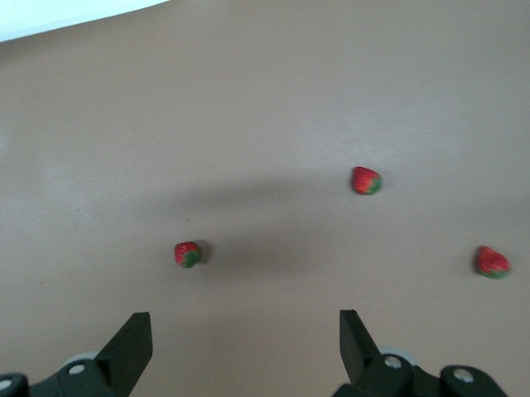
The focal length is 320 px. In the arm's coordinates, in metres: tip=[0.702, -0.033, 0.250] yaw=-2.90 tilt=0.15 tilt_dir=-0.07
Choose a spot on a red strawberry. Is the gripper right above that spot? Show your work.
Red strawberry: at (493, 265)
Spot straight below the gripper: (285, 232)
Gap right in the picture ≈ 0.243 m
Gap up in the picture ≈ -0.034 m
Picture right, in the arm's axes = (cos(yaw), sin(yaw)) = (cos(-2.90), sin(-2.90)) = (-0.971, -0.239)
Picture up, in the arm's axes = (-sin(yaw), cos(yaw)) = (0.239, -0.971)
Move = gap right * picture right + gap up * picture up = 0.243 * (-0.971, -0.239) + (-0.034) * (0.239, -0.971) = (-0.244, -0.025) m
New position = tip + move = (0.702, -0.033) + (-0.244, -0.025) = (0.458, -0.058) m
Length of the move = sqrt((-0.244)^2 + (-0.025)^2) = 0.245 m
Lined up (within 0.02 m)? 0.245 >= 0.02, so no
